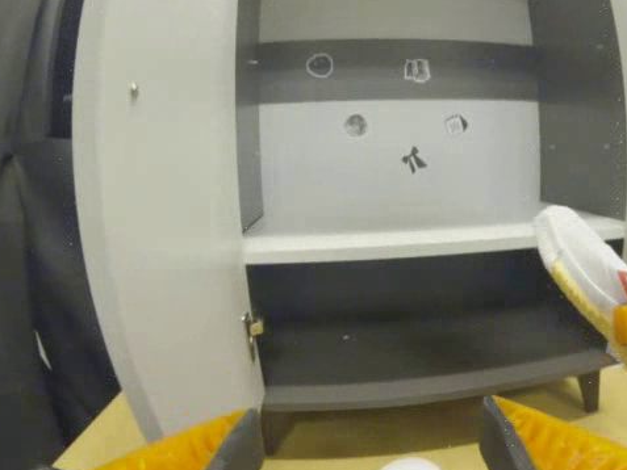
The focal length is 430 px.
Between the shoe cabinet seen at (410, 51) and the bottom shelf seen at (423, 353), the distance is 52.5 centimeters.
Of the shoe cabinet seen at (410, 51) and pixel (392, 391), the lower depth value goes to pixel (392, 391).
The distance of pixel (126, 147) from pixel (388, 143) is about 51.4 centimeters.
The Euclidean distance from pixel (373, 318) to pixel (392, 391) measures 23.7 centimeters.
The bottom shelf seen at (423, 353) is at a depth of 53.8 centimeters.
The camera is separated from pixel (151, 217) by 22.7 centimeters.
